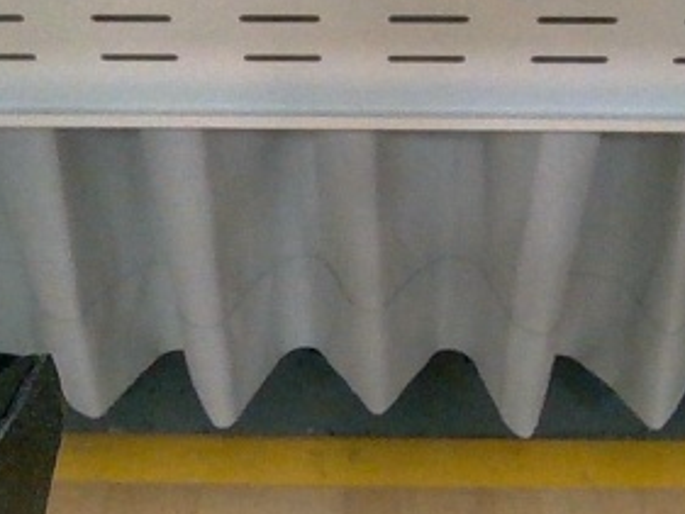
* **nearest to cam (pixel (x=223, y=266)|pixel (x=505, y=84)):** Pixel (x=505, y=84).
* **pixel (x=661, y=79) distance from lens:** 60.2 cm.
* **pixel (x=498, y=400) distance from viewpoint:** 83.7 cm.
